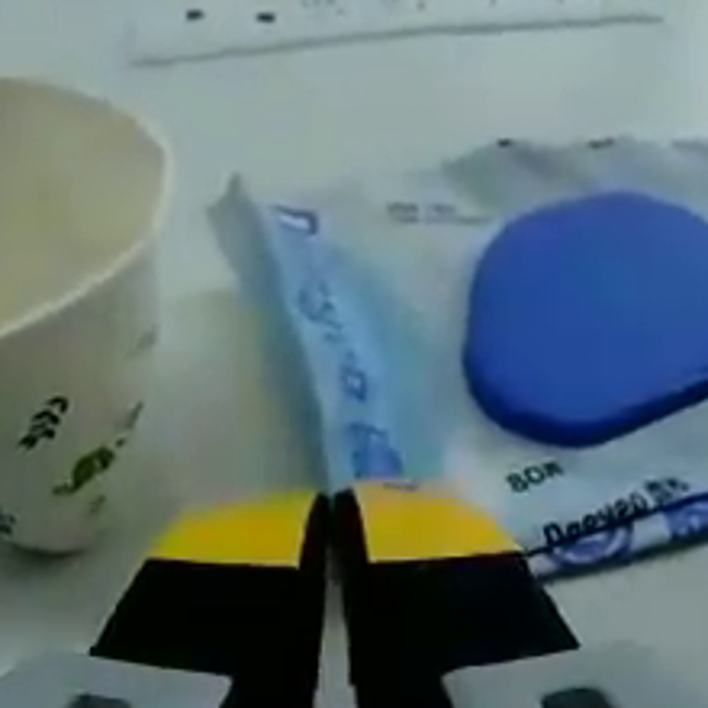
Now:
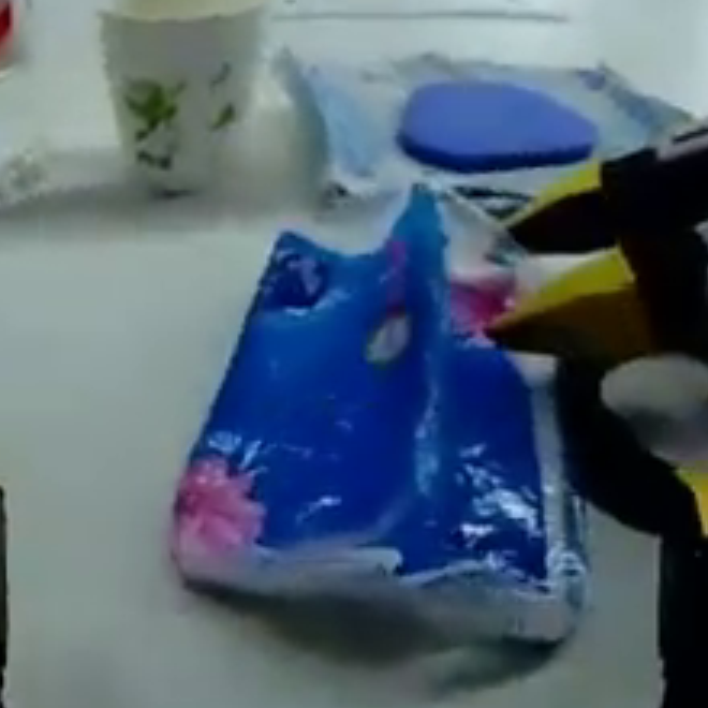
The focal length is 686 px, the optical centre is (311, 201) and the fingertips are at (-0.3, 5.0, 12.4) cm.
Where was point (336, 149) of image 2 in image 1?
[336, 430]
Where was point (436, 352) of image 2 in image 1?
out of view
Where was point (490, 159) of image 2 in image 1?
[632, 414]
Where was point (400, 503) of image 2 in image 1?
out of view
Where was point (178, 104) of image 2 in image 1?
out of view
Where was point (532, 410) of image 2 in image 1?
out of view
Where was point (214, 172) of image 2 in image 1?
[96, 521]
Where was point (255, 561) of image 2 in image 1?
out of view
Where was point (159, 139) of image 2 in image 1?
out of view
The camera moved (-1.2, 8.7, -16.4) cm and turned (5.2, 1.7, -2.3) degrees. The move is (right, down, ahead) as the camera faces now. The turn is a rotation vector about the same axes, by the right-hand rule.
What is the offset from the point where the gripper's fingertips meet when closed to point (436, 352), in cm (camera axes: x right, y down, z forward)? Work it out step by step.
In image 1: out of view, so can't triangulate
Depth by eye ≈ 18.3 cm
Right of the camera = (x - centre x) · depth / focal length = (436 - 311) · 18.3 / 686 = 3.3 cm
Down from the camera = (y - centre y) · depth / focal length = (352 - 201) · 18.3 / 686 = 4.0 cm
From the fingertips = (right, down, depth) - fingertips = (3.3, 4.0, 18.3) - (-0.3, 5.0, 12.4) = (3.6, -1.0, 5.9) cm
Between the fingers? no
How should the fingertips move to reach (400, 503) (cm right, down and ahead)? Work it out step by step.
In image 1: out of view, so can't triangulate
Depth by eye ≈ 14.9 cm
Right of the camera ≈ 2.1 cm
Down from the camera ≈ 7.1 cm
From the fingertips = (right, down, depth) - fingertips = (2.1, 7.1, 14.9) - (-0.3, 5.0, 12.4) = (2.4, 2.1, 2.5) cm
Between the fingers? no
